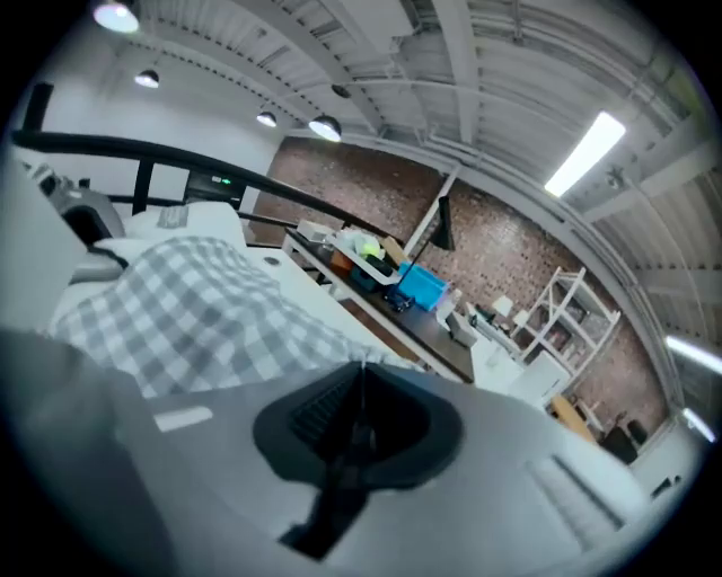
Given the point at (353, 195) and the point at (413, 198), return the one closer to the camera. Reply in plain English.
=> Should be the point at (413, 198).
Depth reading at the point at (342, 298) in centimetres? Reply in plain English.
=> Looks like 210 centimetres.
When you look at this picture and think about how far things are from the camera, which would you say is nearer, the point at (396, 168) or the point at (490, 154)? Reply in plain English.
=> The point at (490, 154), by the look of it.
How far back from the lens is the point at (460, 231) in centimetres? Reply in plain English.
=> Around 237 centimetres.
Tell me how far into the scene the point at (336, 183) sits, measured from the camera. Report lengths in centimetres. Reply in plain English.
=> Close to 349 centimetres.
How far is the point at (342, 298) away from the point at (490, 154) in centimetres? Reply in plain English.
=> Looks like 314 centimetres.
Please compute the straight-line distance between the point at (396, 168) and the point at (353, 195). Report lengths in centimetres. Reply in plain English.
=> ~101 centimetres
